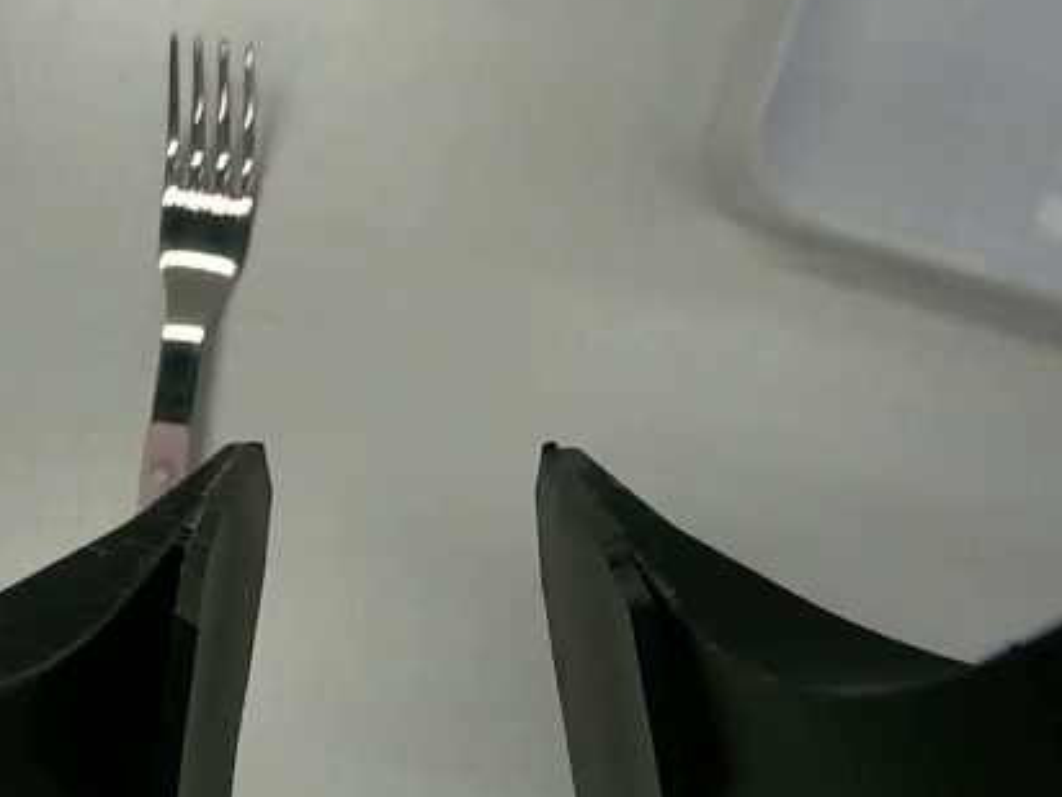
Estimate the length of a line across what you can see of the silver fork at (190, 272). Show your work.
True span: about 2.1 cm
Opposite edges: (159, 270), (237, 276)
Span in pixels = sqrt((237 - 159)^2 + (276 - 270)^2) = 78 px
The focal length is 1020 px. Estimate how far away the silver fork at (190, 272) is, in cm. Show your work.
Distance from the camera = focal length * true span / span in pixels = 1020 * 2.1 / 78 = 27.5 cm
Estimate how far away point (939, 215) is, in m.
0.258
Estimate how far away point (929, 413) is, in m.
0.264
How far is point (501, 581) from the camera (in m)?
0.274
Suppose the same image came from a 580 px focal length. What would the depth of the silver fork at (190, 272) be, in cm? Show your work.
Distance from the camera = focal length * true span / span in pixels = 580 * 2.1 / 78 = 15.6 cm
